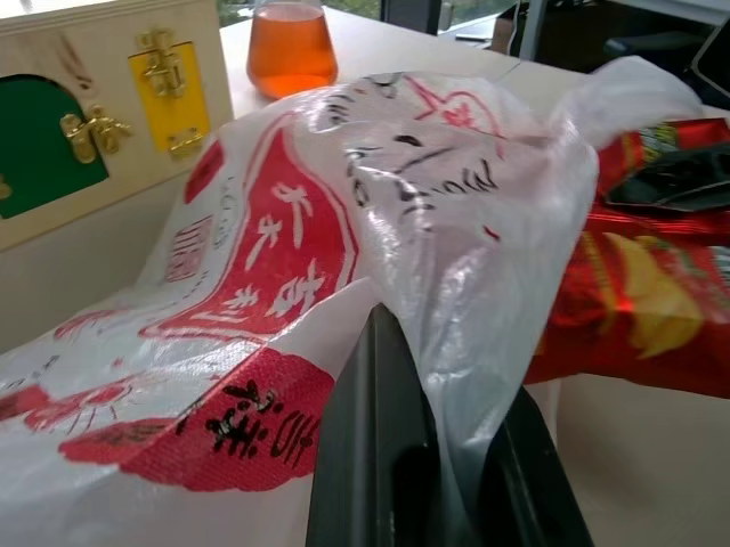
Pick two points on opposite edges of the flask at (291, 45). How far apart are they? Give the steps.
True size: about 7.4 cm
Opposite edges: (248, 57), (328, 36)
Apparent size = sqrt((328 - 248)^2 + (57 - 36)^2) = 83 px
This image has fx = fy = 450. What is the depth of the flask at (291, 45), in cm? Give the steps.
Depth = focal length * true size / apparent size = 450 * 7.4 / 83 = 40.1 cm
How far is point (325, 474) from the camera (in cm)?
6.1
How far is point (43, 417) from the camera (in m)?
0.116
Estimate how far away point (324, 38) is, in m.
0.391
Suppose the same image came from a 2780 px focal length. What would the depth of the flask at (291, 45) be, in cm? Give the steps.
Depth = focal length * true size / apparent size = 2780 * 7.4 / 83 = 247.9 cm
